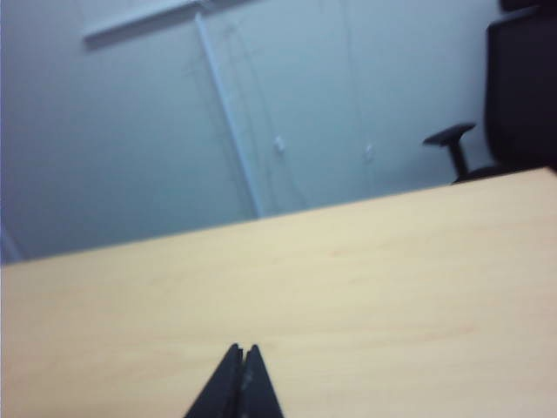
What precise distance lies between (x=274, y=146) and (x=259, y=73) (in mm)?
339

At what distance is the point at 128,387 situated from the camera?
416mm

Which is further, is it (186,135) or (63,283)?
(186,135)

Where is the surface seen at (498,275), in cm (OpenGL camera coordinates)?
(23.0, -7.3, -42.6)

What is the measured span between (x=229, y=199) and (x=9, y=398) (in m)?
1.622

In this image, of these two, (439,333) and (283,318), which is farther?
(283,318)

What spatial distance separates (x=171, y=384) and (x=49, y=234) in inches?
90.20

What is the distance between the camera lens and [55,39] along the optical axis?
5.942 ft

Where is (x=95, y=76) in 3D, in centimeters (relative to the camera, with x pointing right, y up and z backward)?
(-87.9, 61.4, -185.8)

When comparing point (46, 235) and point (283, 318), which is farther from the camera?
point (46, 235)

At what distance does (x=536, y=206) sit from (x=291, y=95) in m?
1.379

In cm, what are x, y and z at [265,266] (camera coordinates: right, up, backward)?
(-2.6, -8.7, -58.9)

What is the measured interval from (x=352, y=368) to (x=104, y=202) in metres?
2.091

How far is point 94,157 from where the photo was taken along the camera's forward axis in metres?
2.047

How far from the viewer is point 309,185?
195.3 centimetres

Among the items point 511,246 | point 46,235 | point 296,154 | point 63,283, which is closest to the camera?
point 511,246

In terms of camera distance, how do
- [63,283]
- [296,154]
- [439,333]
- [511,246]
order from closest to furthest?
[439,333] < [511,246] < [63,283] < [296,154]

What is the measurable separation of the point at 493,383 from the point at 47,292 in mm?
721

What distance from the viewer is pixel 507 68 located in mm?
1392

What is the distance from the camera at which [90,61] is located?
1.832m

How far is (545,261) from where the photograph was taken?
42.5 cm

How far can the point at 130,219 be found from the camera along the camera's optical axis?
2188 mm

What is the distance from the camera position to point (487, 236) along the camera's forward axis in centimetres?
50.3
